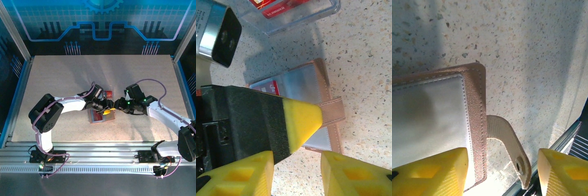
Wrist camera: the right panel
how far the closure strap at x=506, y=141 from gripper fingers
Approx. 16 millimeters
